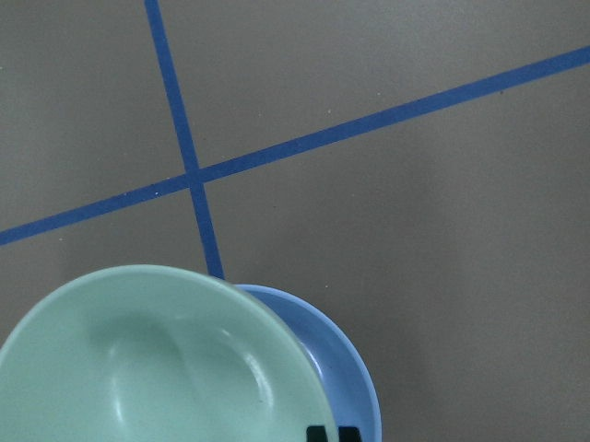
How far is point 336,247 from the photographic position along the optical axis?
0.27 m

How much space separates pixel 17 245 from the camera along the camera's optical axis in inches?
12.28

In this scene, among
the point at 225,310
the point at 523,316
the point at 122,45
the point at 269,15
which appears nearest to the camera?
the point at 225,310

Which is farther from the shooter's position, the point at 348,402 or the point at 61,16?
the point at 61,16

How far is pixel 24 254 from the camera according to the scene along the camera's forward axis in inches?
12.21

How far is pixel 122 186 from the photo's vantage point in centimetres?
29.8

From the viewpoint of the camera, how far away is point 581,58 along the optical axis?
245mm

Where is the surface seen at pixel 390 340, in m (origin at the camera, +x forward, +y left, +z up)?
(0.256, -0.057, -0.073)

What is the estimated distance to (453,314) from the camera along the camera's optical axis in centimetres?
25.0

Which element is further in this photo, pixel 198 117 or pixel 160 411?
pixel 198 117

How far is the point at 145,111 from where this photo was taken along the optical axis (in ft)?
0.98

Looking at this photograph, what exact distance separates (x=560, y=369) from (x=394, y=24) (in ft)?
0.74

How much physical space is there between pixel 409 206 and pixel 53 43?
28.6 cm

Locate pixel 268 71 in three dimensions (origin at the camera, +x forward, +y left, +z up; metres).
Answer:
(0.282, 0.018, 0.098)

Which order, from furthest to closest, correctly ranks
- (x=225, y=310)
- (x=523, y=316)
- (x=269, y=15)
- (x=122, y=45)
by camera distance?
(x=122, y=45), (x=269, y=15), (x=523, y=316), (x=225, y=310)

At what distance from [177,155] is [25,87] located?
0.14 m

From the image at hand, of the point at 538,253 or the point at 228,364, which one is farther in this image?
the point at 538,253

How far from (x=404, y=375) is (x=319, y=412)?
0.328ft

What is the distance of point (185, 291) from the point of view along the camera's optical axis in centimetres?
17.6

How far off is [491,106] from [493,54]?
32mm

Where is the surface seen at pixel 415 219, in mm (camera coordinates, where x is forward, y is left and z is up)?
(257, -73, 0)

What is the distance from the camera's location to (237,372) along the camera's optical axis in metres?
0.19

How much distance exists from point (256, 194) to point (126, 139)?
104 mm
